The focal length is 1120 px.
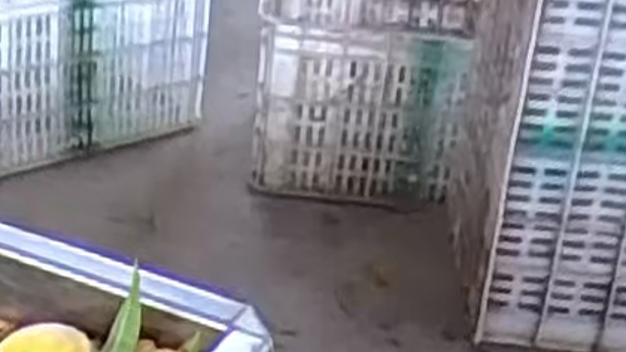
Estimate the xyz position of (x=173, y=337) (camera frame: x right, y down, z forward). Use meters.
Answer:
(-0.070, 0.081, 0.559)

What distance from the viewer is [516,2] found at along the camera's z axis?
1.32 metres

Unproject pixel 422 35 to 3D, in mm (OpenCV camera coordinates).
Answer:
(153, -197, 1565)

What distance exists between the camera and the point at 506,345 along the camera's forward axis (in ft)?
4.43

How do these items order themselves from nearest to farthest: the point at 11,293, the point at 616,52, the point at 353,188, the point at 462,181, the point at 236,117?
the point at 11,293, the point at 616,52, the point at 462,181, the point at 353,188, the point at 236,117

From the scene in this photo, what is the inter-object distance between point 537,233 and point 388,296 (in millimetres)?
198

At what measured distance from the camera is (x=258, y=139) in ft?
5.27

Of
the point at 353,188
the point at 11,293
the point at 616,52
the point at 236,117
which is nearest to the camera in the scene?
the point at 11,293

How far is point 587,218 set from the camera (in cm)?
128.0

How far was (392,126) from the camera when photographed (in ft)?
5.21

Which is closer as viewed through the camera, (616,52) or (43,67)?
(616,52)

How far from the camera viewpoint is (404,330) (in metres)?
1.33

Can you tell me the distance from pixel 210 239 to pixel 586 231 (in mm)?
481

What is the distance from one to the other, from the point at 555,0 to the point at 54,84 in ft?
2.47

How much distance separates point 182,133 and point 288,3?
0.29 metres

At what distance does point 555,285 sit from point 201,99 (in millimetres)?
683

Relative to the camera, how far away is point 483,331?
53.11 inches

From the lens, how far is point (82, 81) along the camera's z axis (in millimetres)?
1613

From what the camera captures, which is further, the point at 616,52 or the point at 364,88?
the point at 364,88

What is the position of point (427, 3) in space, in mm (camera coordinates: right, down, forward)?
(156, -237, 1535)

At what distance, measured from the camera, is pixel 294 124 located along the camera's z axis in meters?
1.60

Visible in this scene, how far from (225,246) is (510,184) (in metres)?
0.41
